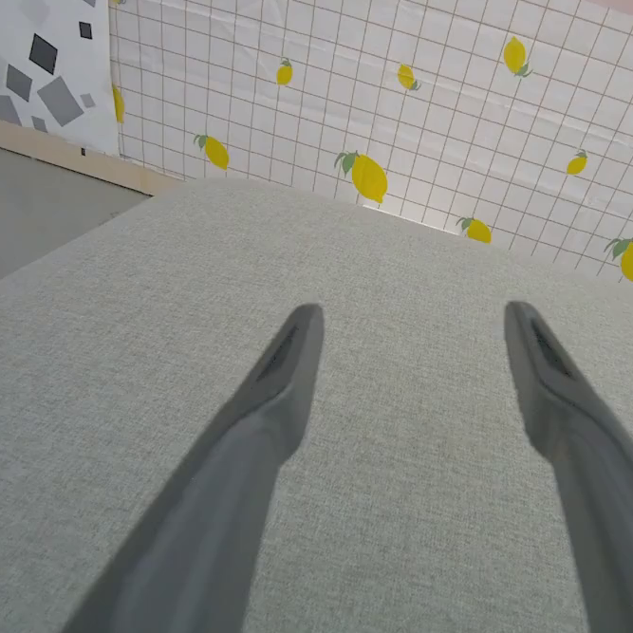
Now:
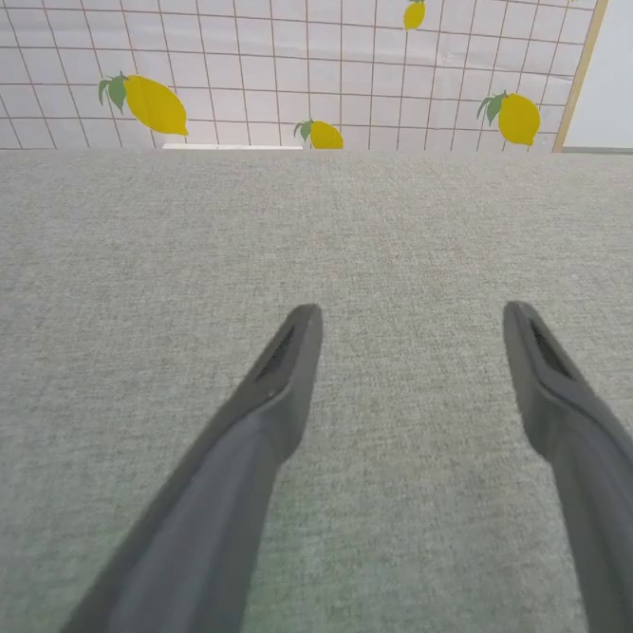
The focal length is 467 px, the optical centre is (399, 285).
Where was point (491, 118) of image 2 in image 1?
[615, 255]
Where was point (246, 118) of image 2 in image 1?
[426, 203]
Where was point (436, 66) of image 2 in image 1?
[581, 205]
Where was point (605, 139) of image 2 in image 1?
out of view
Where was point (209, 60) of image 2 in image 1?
[417, 159]
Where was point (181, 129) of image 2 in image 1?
[379, 198]
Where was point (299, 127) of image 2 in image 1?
[462, 220]
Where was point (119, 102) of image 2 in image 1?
[346, 169]
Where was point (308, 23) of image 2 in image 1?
[496, 152]
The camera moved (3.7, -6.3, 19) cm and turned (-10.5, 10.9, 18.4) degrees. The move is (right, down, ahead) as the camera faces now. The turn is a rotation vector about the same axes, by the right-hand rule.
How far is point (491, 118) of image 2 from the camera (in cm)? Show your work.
In image 1: (615, 255)
Lens distortion: small
With the camera's turn undone = (615, 255) rotated by (10.5, -10.9, -18.4) degrees = (489, 121)
Disparity in y = 121 - 118 = 3 px, too small to triangulate
Depth ~ 81.8 cm
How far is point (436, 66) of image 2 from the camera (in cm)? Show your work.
In image 1: (581, 205)
Lens distortion: small
With the camera's turn undone = (581, 205) rotated by (10.5, -10.9, -18.4) degrees = (446, 79)
Disparity in y = 79 - 66 = 13 px
Pixels from centre = 79 - 285 = -206 px
Depth = (focal length * move down - pixels from centre * move ahead) / disparity = (467 * (-6.3) - (-206) * 19) / 13 = (-2942.1 - (-3914)) / 13 = 971.9 / 13 = 74.8 cm
